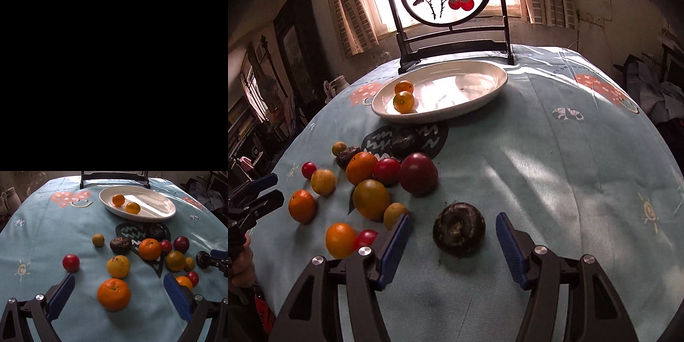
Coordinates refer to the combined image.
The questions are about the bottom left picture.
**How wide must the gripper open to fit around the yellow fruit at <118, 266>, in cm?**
3.6 centimetres

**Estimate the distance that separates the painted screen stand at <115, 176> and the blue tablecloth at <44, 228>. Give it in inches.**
18.1 inches

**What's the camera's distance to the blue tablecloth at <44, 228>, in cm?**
24.7 centimetres

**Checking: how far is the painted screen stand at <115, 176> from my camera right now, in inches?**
21.1 inches

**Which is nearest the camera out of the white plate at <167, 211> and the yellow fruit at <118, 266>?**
the yellow fruit

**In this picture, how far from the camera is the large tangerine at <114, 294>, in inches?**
5.1 inches

